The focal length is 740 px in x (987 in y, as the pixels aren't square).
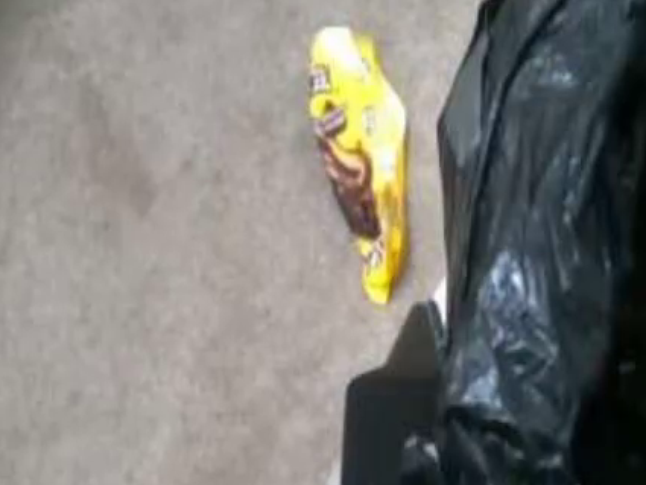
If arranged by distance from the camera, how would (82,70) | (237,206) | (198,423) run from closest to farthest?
(198,423)
(237,206)
(82,70)

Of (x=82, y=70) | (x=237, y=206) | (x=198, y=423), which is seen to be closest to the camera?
(x=198, y=423)

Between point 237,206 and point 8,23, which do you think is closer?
point 237,206

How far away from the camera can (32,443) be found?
1.637 feet

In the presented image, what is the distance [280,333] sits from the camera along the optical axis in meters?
0.506

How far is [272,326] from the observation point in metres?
0.512

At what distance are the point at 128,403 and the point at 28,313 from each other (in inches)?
4.44

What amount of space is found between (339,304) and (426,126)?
14.1 cm

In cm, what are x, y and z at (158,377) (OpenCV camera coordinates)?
(-11.2, 6.9, 50.7)

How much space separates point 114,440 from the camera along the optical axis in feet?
1.602

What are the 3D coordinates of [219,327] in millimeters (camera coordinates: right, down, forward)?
(-72, 45, 519)

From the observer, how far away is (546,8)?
0.391ft

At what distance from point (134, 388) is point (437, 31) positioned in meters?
0.333

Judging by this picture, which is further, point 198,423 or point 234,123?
point 234,123

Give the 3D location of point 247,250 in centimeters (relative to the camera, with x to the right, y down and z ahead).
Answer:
(-5.6, 0.5, 55.2)

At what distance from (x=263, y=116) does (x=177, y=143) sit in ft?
0.240

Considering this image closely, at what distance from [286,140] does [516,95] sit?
0.491m

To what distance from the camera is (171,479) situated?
46.4cm

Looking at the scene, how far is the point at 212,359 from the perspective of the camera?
0.506 metres

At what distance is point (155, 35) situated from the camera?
707mm

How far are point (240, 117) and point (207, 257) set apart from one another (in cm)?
11.4

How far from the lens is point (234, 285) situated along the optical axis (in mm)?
537

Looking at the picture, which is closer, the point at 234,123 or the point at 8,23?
the point at 234,123
